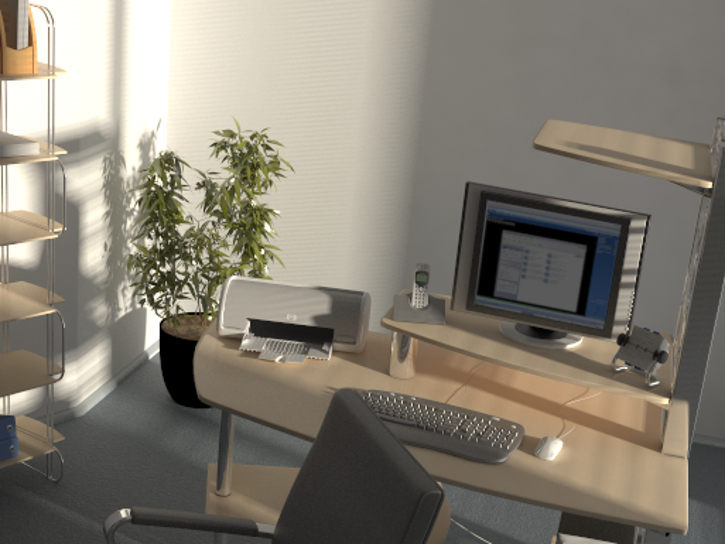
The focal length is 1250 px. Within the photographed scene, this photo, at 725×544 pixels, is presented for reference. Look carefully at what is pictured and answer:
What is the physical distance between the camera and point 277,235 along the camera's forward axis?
4.98 meters

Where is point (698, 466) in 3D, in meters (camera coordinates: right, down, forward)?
(1.36, 0.79, 4.92)

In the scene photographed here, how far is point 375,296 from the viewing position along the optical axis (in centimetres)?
535

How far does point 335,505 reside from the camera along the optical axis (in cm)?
252

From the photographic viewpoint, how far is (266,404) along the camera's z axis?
11.0 ft

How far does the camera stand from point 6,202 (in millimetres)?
4276

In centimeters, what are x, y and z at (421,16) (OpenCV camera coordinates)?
(24, -100, 499)

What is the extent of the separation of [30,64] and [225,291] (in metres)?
0.90

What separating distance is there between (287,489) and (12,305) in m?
1.09

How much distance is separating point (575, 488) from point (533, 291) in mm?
671

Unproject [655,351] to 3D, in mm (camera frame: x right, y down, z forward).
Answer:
(774, 208, 3260)

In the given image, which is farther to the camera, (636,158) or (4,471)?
(4,471)

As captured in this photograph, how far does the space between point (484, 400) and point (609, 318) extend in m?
0.42

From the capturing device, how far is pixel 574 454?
10.5 feet

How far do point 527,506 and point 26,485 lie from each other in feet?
5.68

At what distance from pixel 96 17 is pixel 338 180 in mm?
1171

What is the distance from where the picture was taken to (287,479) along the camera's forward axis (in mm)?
3919

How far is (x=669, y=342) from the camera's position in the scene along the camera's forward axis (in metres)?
3.64

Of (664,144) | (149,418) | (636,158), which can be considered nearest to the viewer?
(636,158)

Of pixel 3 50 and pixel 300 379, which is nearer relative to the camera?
pixel 300 379

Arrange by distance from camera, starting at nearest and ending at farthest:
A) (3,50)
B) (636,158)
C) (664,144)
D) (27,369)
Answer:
(636,158) → (664,144) → (3,50) → (27,369)

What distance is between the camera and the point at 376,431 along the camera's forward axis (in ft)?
8.16
